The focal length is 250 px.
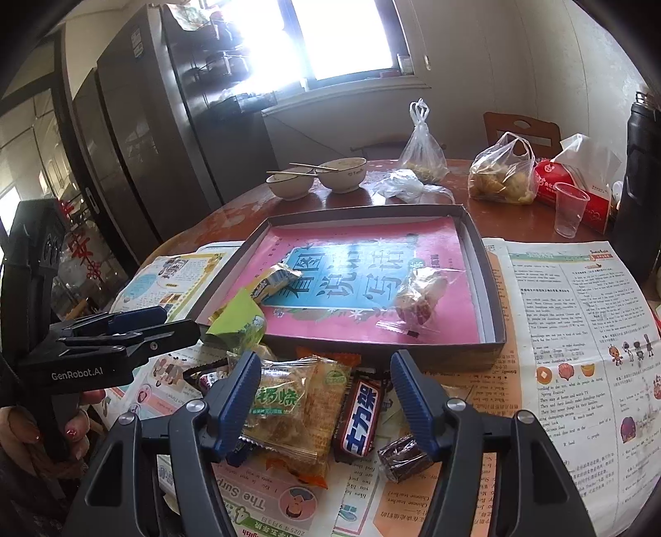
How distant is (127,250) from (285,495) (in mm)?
1825

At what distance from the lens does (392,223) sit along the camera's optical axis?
13.64 inches

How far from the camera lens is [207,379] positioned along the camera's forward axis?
16.5 centimetres

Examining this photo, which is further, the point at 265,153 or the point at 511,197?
the point at 265,153

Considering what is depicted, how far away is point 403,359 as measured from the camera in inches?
4.16

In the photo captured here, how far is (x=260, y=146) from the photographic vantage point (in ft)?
3.851

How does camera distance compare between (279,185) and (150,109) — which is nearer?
(279,185)

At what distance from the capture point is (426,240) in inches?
11.85

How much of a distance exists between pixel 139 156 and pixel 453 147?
153.6 centimetres

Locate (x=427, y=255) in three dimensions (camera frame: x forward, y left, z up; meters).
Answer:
(0.281, -0.117, 0.040)

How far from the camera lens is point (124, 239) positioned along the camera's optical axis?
49.16 inches

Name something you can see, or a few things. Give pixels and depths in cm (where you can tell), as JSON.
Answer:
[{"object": "clear cup", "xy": [570, 209]}, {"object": "orange-edged cracker packet", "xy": [289, 409], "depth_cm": 14.0}, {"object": "small dark sweet", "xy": [403, 455], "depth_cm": 12.4}, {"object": "red tissue pack", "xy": [597, 207]}]

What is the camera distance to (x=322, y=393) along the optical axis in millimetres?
167

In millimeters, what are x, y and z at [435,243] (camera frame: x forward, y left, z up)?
(291, -132, 56)

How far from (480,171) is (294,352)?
0.430m

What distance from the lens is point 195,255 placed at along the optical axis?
0.445 metres

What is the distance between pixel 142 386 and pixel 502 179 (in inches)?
24.78
